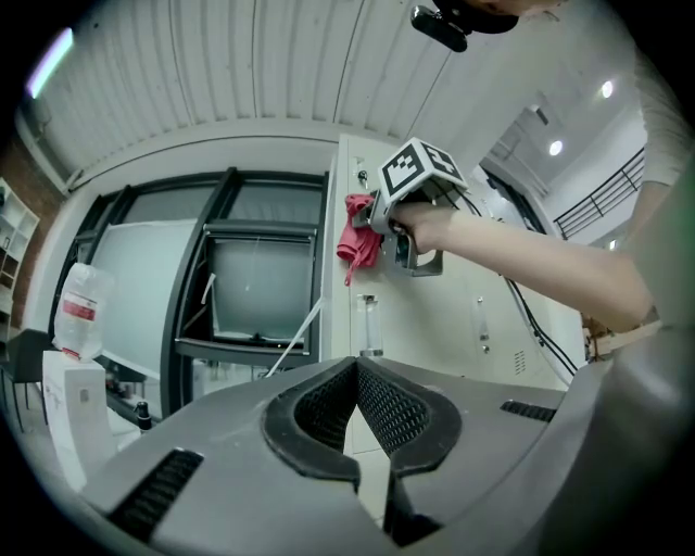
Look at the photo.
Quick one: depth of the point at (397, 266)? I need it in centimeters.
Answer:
21.1 cm.
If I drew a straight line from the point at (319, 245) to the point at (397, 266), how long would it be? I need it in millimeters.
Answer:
933 mm.
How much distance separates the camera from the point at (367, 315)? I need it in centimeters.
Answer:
27.8 cm.
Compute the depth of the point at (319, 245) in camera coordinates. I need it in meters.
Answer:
1.081 m.
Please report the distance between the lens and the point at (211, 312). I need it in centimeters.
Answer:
102.1 cm.
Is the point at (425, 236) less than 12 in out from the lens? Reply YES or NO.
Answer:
YES.
